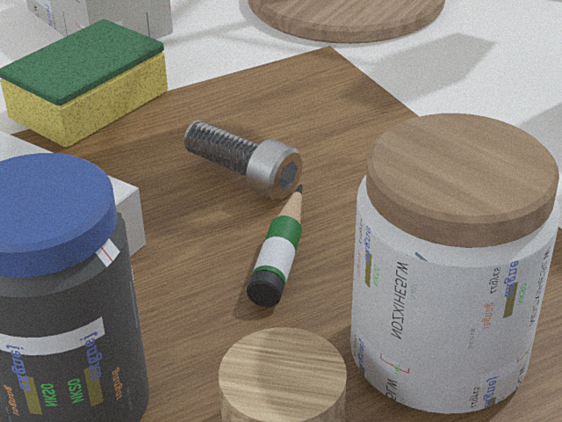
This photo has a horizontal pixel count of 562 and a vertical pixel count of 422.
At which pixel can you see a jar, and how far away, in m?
[451, 259], 0.345 m

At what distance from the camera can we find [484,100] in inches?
23.86

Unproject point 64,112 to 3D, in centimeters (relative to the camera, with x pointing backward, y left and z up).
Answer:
(-55.1, 12.8, 5.8)

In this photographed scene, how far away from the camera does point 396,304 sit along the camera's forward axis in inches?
14.48

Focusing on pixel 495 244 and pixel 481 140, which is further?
pixel 481 140

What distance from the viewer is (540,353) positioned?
1.404 feet

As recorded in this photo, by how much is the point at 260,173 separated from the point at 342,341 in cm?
11.4

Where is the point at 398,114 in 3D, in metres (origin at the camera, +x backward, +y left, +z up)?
(-0.592, -0.074, 0.061)

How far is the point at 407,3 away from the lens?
688 millimetres

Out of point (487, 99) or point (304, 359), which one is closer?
point (304, 359)

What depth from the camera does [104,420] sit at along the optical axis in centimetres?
37.2

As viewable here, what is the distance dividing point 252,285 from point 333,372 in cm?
8.5

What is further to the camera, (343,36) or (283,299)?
(343,36)

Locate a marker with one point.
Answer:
(277, 254)

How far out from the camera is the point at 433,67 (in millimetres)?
642

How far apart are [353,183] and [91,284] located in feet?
0.768

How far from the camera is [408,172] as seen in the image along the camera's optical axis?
357 millimetres

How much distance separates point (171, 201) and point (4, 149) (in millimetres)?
94

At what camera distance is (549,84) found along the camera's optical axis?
2.037 feet
